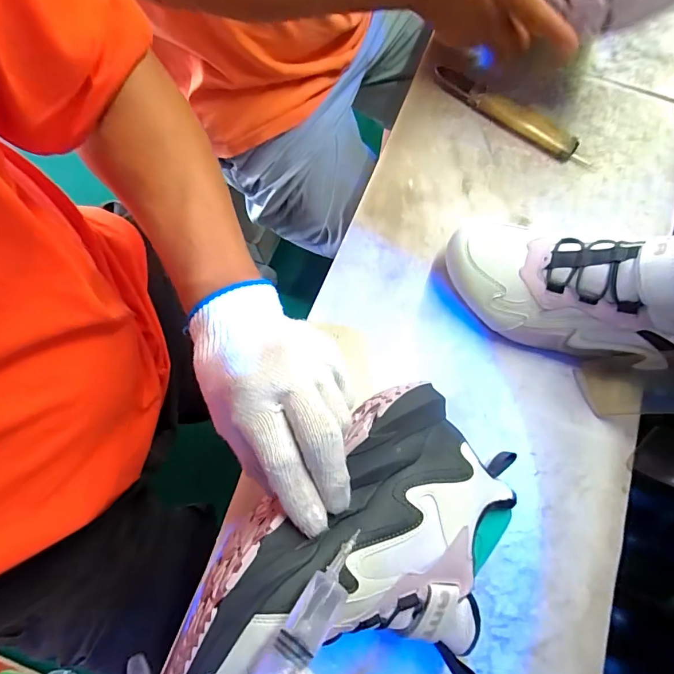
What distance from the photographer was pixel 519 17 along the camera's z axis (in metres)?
0.39

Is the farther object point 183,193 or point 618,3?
point 618,3

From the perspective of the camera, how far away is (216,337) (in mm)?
299

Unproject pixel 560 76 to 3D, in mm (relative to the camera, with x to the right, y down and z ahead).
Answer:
(247, -287, 482)

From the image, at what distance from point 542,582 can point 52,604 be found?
0.44 meters

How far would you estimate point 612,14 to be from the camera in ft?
1.20

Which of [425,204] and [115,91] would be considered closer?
[115,91]

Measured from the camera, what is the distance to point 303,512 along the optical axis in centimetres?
25.3

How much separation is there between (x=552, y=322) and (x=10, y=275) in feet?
1.27

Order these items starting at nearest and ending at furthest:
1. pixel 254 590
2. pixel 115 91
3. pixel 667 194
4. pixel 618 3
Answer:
pixel 254 590, pixel 115 91, pixel 618 3, pixel 667 194

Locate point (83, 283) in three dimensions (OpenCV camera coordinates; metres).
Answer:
(-0.191, -0.040, 0.330)

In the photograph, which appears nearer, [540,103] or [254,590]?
[254,590]

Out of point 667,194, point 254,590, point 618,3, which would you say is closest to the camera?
point 254,590

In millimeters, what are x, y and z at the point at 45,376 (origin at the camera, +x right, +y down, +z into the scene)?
(-216, 29, 323)

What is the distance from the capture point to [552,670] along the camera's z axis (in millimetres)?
317

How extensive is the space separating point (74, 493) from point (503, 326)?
1.261ft

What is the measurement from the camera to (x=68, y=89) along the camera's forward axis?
0.26 meters

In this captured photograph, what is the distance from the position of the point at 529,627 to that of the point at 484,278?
26.8 centimetres

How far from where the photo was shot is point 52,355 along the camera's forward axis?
1.066ft

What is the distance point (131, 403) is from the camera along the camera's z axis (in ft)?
1.41

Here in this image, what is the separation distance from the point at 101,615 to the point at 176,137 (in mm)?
438

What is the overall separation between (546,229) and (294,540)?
14.33 inches

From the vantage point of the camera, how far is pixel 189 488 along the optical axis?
1.947ft
